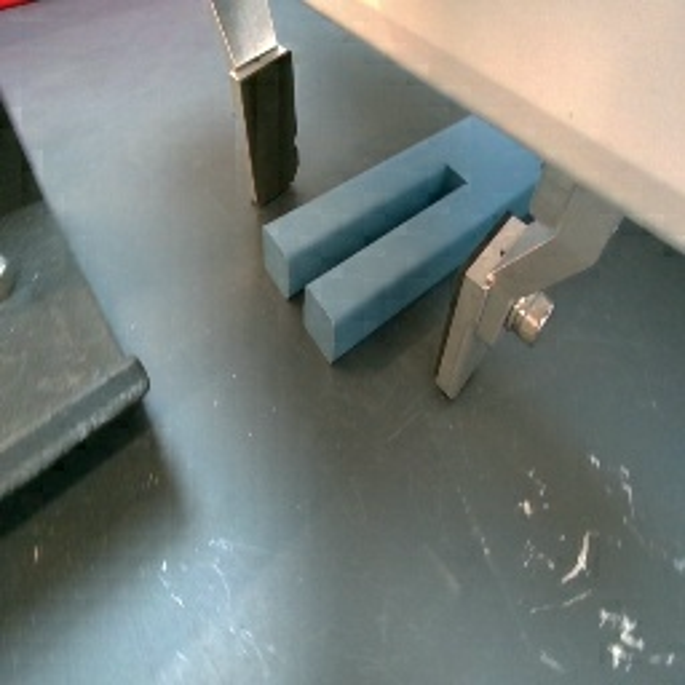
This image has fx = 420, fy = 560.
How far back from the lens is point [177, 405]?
Approximately 122 millimetres.

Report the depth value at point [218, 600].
99 millimetres from the camera.

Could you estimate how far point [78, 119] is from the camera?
186 millimetres from the camera.

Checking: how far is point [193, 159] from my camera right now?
Roughly 178 millimetres from the viewpoint.

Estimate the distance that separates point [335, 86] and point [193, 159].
Roughly 82 millimetres in a straight line.

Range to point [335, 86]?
Maybe 215 millimetres.

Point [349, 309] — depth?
Looks like 125 millimetres.

